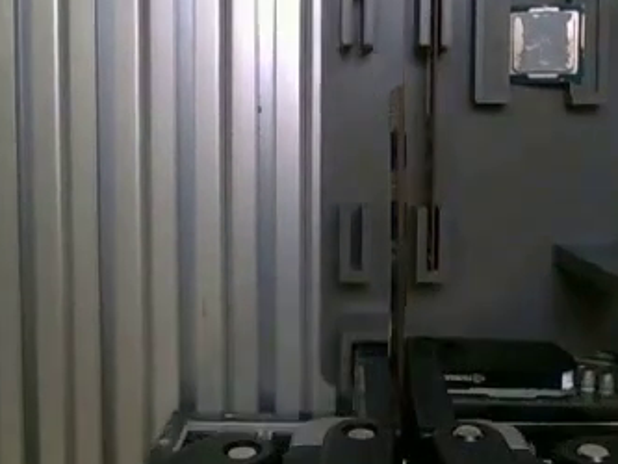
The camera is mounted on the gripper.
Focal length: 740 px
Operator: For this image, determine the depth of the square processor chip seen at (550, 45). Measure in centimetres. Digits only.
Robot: 33.9
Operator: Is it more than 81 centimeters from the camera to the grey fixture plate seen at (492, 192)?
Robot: No
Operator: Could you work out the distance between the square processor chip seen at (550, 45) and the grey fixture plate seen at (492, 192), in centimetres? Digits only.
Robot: 7.6
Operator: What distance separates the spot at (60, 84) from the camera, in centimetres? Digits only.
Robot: 36.4
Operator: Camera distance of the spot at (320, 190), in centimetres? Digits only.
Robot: 36.3
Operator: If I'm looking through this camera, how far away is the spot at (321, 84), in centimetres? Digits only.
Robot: 35.4
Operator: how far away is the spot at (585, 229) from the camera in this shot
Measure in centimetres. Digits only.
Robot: 35.9
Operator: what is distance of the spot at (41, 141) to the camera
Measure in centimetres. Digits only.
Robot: 36.7
